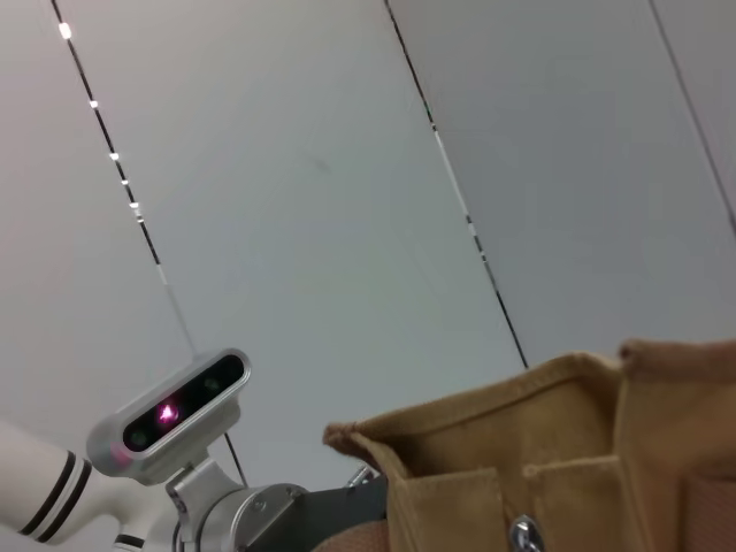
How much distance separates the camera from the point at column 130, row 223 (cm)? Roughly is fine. 82 cm
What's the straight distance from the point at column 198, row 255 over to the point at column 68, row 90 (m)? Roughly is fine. 0.24 m
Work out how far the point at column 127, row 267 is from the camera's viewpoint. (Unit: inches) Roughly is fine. 32 in
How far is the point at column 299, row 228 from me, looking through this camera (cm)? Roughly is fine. 89 cm
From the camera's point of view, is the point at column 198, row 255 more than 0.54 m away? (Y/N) Y
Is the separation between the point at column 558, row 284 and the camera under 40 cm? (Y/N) N
